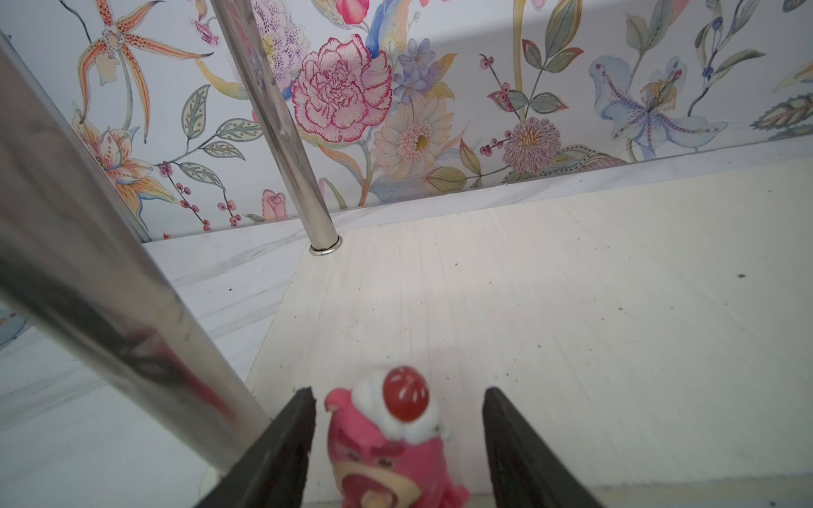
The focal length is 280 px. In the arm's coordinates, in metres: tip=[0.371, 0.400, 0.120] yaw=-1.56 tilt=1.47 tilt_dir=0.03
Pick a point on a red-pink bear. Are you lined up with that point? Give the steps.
Red-pink bear: at (386, 458)
Going straight down, the gripper lands at: (393, 402)
Gap right in the picture: about -0.001 m
Gap up in the picture: about -0.016 m
Picture right, in the arm's axes = (cos(yaw), sin(yaw)) = (cos(-1.56), sin(-1.56)) = (0.011, -1.000)
Picture up, in the arm's axes = (-sin(yaw), cos(yaw)) = (1.000, 0.011)
Move = gap right * picture right + gap up * picture up = -0.001 * (0.011, -1.000) + (-0.016) * (1.000, 0.011) = (-0.016, 0.001) m
New position = tip + move = (0.371, 0.400) + (-0.016, 0.001) = (0.355, 0.401) m
Length of the move = sqrt((-0.016)^2 + 0.001^2) = 0.016 m
Lined up (within 0.02 m)? 0.016 < 0.02, so yes
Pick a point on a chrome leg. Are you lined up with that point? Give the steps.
Chrome leg: at (110, 307)
Going straight down, the gripper lands at: (393, 402)
Gap right in the picture: about -0.066 m
Gap up in the picture: about 0.003 m
Picture right, in the arm's axes = (cos(yaw), sin(yaw)) = (cos(-1.56), sin(-1.56)) = (0.011, -1.000)
Picture up, in the arm's axes = (-sin(yaw), cos(yaw)) = (1.000, 0.011)
Move = gap right * picture right + gap up * picture up = -0.066 * (0.011, -1.000) + 0.003 * (1.000, 0.011) = (0.002, 0.066) m
New position = tip + move = (0.371, 0.400) + (0.002, 0.066) = (0.373, 0.466) m
Length of the move = sqrt(0.002^2 + 0.066^2) = 0.066 m
Lined up (within 0.02 m)? 0.066 >= 0.02, so no
